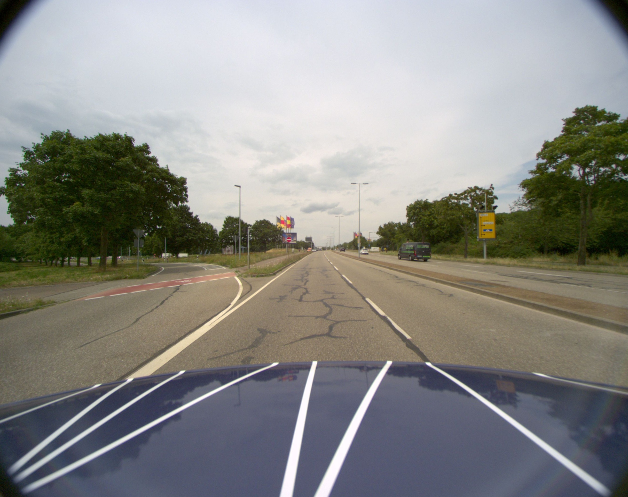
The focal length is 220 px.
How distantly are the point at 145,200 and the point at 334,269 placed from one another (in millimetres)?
16086

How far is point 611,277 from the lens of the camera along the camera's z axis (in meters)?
12.7

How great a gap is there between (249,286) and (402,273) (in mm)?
8805

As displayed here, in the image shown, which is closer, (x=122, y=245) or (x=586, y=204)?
(x=586, y=204)

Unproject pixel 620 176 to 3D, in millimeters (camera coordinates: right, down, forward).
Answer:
(17666, -4285, 12781)

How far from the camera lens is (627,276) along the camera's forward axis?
12276mm

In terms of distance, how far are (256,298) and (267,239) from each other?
239ft

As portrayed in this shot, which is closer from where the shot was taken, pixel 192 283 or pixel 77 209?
pixel 192 283

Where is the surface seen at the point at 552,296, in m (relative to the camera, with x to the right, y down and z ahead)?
(8.22, 1.56, 7.64)

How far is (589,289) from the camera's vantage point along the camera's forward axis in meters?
9.29

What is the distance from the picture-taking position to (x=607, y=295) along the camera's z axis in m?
7.87

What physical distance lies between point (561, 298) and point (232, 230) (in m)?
77.9

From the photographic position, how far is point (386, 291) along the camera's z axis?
8926 mm

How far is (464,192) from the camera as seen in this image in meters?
26.1

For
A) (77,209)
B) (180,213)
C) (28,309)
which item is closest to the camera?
(28,309)

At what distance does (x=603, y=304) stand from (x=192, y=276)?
65.2 feet

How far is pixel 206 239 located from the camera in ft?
239

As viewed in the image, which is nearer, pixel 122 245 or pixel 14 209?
pixel 14 209

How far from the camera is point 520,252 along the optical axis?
2689cm

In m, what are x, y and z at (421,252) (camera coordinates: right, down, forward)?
(11.51, 0.21, 23.92)

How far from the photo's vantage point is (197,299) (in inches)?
316

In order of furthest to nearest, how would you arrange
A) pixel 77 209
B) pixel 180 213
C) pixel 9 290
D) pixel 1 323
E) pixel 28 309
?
1. pixel 180 213
2. pixel 77 209
3. pixel 9 290
4. pixel 28 309
5. pixel 1 323

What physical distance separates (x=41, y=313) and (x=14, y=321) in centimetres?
71
